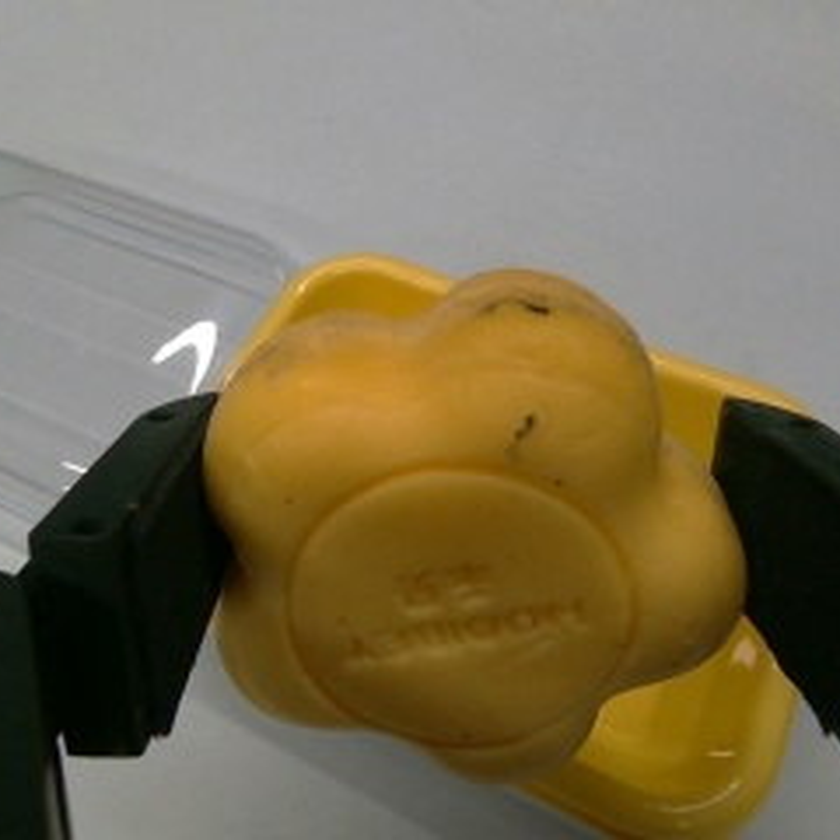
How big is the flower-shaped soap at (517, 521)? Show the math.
True span ≈ 5.4 cm
Edges: (226, 594), (705, 475)
Apparent span = √((705 - 226)² + (594 - 475)²) = 494 px
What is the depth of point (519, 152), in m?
0.25
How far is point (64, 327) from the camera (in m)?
0.23
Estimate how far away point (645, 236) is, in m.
0.23
